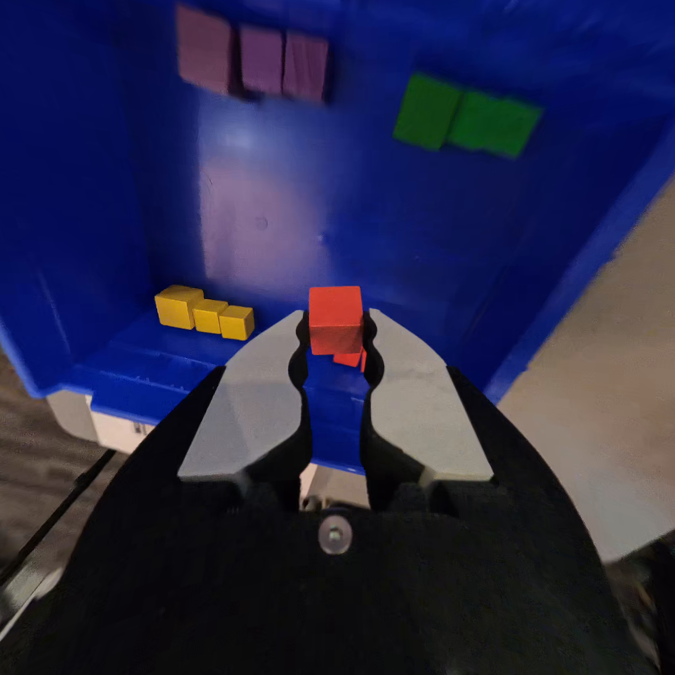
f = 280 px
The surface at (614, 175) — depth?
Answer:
0.134 m
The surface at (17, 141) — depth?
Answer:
0.128 m
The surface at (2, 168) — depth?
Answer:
0.126 m
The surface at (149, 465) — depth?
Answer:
0.064 m
